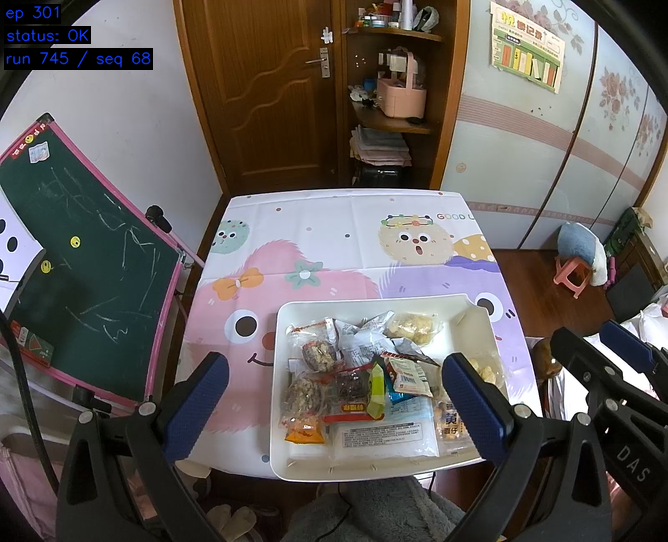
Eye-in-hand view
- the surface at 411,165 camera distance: 45.7 inches
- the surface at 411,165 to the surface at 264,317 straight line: 43.4 inches
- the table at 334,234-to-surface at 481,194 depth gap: 19.0 inches
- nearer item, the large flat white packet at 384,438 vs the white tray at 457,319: the large flat white packet
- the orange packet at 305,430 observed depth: 11.5 inches
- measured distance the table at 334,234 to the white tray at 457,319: 12.2 inches
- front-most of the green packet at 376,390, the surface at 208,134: the green packet at 376,390
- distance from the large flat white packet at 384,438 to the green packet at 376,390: 2.7 inches
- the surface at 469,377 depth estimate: 3.3 inches
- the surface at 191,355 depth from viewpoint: 15.8 inches
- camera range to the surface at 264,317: 17.4 inches
